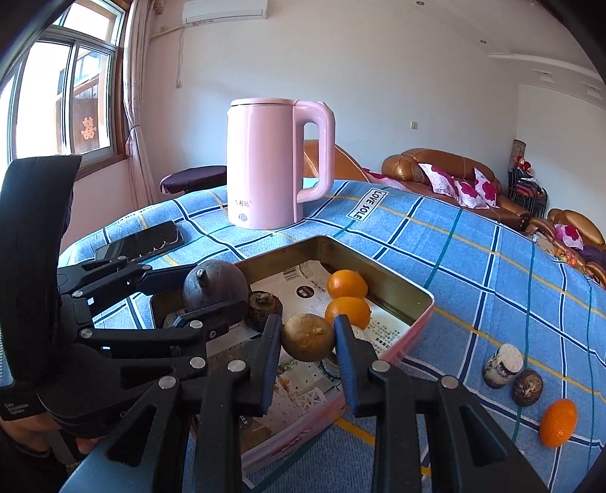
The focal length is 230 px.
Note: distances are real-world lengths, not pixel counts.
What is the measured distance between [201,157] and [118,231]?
6.468 feet

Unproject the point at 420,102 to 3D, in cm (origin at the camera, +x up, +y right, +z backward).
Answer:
(184.7, 133.6, -199.1)

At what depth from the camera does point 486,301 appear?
0.724 feet

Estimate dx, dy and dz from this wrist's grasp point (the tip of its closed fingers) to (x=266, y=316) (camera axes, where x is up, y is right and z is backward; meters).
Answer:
(-0.010, -0.034, -0.062)

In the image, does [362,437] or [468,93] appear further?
[468,93]

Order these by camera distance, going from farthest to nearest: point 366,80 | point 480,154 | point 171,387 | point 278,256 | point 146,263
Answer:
point 480,154, point 366,80, point 146,263, point 278,256, point 171,387

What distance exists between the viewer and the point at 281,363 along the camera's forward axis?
6.80 inches

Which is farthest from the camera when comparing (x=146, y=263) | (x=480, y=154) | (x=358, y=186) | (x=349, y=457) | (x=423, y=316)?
(x=480, y=154)

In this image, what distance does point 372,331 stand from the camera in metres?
0.20

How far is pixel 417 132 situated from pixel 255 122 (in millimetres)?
2690

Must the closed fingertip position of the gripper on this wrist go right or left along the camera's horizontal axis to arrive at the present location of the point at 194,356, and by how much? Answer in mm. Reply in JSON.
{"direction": "left", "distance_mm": 56}

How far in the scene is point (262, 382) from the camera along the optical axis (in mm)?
71

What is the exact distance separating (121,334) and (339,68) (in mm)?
2562

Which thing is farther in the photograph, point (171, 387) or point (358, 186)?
point (358, 186)

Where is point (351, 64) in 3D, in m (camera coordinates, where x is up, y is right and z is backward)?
(1.981, 0.463, -1.683)

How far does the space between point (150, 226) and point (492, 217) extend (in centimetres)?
278.2

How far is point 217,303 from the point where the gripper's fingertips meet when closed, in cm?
5.9

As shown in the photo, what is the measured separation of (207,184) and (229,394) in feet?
5.83

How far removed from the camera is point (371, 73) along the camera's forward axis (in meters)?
1.76

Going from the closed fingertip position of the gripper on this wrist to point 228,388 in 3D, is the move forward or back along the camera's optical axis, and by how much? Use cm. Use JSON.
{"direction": "back", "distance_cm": 6.6}

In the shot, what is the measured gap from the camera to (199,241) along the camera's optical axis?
13.16 inches

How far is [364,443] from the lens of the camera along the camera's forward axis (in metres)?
0.12

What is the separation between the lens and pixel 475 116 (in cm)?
212.6

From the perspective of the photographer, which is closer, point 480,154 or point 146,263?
point 146,263

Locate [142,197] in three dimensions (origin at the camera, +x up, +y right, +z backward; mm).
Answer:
(550, -1411, -1602)

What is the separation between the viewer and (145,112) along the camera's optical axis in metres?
1.48

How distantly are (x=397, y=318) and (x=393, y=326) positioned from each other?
1.1 centimetres
